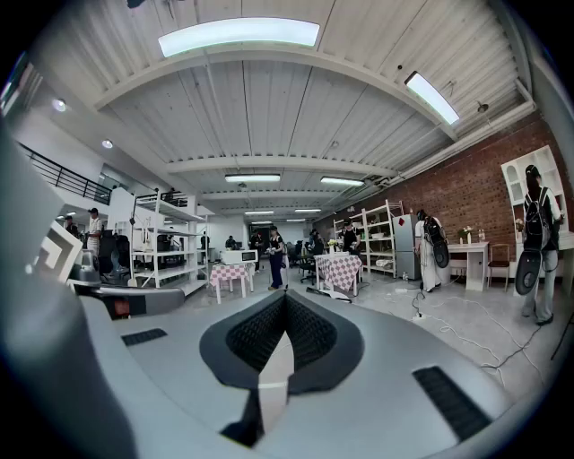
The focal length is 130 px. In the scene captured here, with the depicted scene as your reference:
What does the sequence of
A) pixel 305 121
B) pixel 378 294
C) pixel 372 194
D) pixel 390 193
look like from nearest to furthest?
pixel 305 121
pixel 378 294
pixel 390 193
pixel 372 194

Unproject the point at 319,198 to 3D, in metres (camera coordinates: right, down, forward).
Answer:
(1.270, -1.121, 5.206)

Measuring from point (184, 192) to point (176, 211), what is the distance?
1270 millimetres

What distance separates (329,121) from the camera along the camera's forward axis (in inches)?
68.41

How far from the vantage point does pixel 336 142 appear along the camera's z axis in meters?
2.213

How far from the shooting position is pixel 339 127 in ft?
6.087

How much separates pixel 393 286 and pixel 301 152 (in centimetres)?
339.7

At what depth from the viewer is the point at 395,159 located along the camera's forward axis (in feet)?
8.565

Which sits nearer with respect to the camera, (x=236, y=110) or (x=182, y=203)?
(x=236, y=110)

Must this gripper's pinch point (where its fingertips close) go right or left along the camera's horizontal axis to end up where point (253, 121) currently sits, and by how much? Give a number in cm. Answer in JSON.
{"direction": "left", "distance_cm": 49.8}

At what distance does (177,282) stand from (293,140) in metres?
4.049

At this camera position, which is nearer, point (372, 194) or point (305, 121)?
point (305, 121)

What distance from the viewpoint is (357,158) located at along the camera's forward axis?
272.3 cm

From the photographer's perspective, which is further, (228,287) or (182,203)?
(182,203)

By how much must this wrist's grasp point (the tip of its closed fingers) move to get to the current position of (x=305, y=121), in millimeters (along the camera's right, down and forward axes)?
(279, -1657, 1645)

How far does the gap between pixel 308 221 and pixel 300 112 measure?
470.2 centimetres

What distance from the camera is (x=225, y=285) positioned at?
10.902ft

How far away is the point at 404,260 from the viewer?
253.3cm

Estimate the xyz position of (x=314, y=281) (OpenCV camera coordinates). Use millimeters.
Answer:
(702, 1438, 3368)

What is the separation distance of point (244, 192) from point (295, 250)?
9.705 feet

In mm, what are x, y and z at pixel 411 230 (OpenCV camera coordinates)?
(2711, 85, 2372)

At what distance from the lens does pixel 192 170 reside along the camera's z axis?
2.732m

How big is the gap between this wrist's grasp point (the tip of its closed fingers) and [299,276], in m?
4.296

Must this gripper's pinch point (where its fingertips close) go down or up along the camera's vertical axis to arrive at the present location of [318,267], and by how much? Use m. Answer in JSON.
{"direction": "down", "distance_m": 0.855}

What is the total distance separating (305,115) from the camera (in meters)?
1.629

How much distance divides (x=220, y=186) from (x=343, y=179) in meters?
3.460

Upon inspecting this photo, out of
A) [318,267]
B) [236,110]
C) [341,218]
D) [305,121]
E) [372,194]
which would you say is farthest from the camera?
[341,218]
